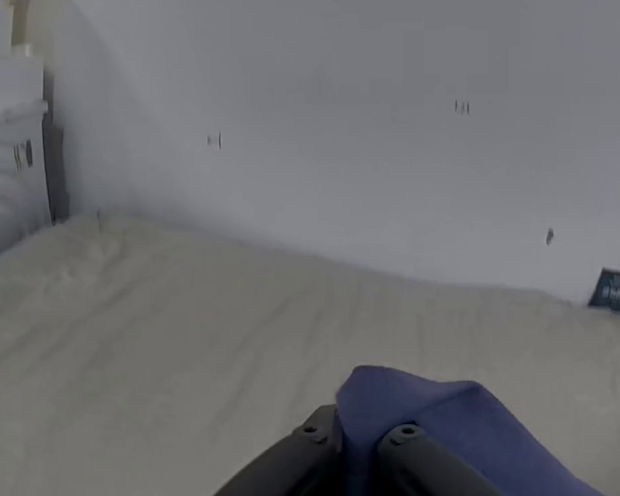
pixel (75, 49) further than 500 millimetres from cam yes
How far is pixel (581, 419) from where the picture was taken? 52.9 centimetres
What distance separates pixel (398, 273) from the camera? 105.7 centimetres
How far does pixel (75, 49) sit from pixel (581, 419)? 170.1 centimetres
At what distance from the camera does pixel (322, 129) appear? 95.3 centimetres
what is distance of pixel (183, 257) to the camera 93.6 centimetres
